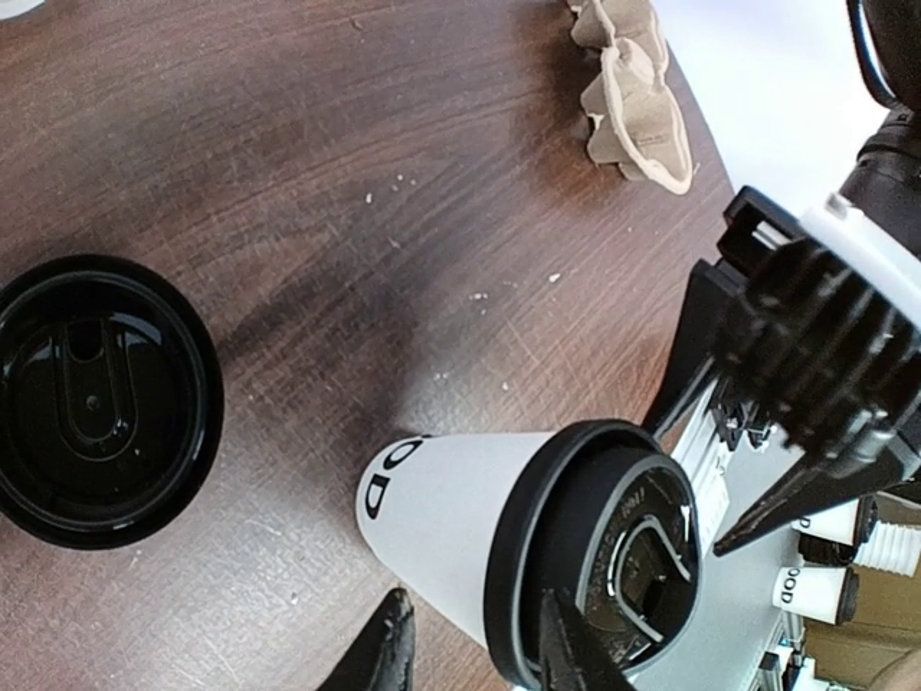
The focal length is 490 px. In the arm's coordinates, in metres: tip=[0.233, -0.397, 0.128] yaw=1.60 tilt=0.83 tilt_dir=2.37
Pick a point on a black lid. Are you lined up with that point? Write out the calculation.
Black lid: at (112, 392)
Going straight down, the gripper lands at: (302, 513)
Gap right in the image ≈ -0.077 m
Gap up in the image ≈ 0.046 m
Image right, in the arm's axes = (cos(yaw), sin(yaw)) = (cos(1.60), sin(1.60)) = (-0.029, 1.000)
Image up, in the arm's axes = (-sin(yaw), cos(yaw)) = (-1.000, -0.029)
Move = gap right · image right + gap up · image up = -0.077 · (-0.029, 1.000) + 0.046 · (-1.000, -0.029) = (-0.044, -0.078) m
Goal = tip + move = (0.233, -0.397) + (-0.044, -0.078) = (0.189, -0.475) m
Length of the move = √((-0.044)² + (-0.078)²) = 0.090 m
Lined up (within 0.02 m)? 0.090 ≥ 0.02, so no
